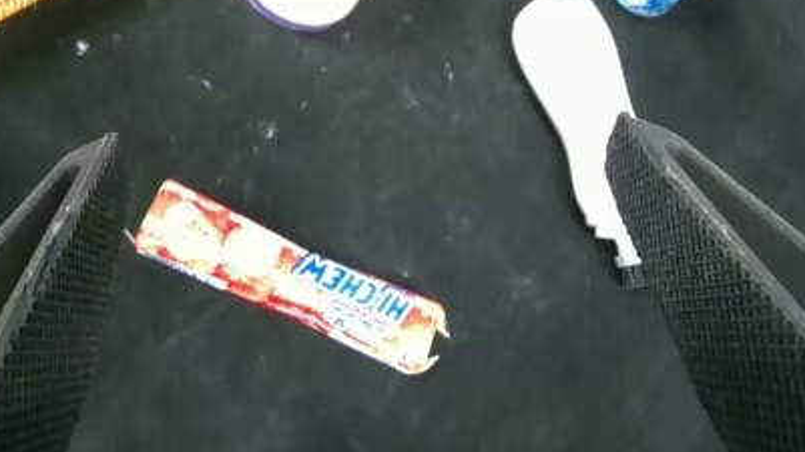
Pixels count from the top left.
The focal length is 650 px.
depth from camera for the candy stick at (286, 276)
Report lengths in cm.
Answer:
The depth is 25.4cm.
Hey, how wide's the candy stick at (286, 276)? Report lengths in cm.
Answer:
That'd be about 2.7cm.
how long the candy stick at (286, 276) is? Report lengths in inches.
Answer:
Probably 4.9in.
